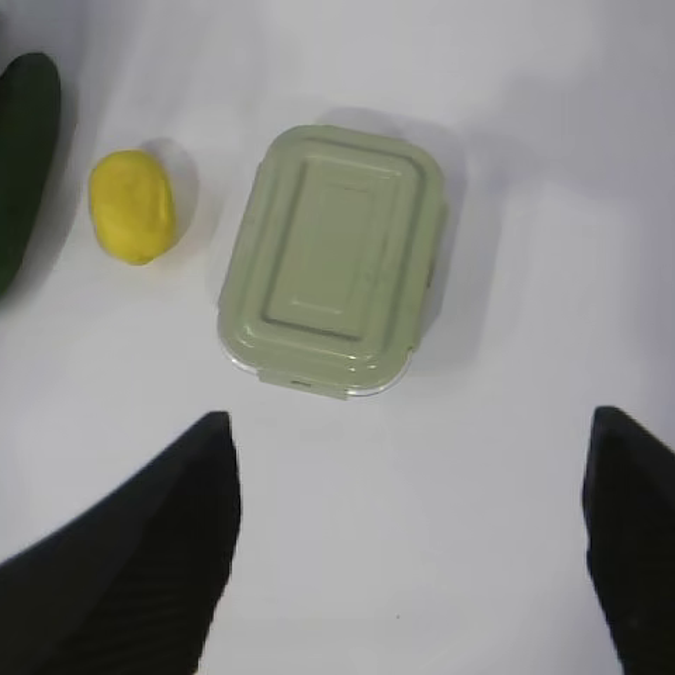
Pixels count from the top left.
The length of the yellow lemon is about sixty-six millimetres.
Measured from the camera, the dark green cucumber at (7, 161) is four hundred three millimetres away.
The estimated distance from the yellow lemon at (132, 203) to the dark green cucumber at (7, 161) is eighty-two millimetres.
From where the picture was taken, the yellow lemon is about three hundred ninety-two millimetres away.
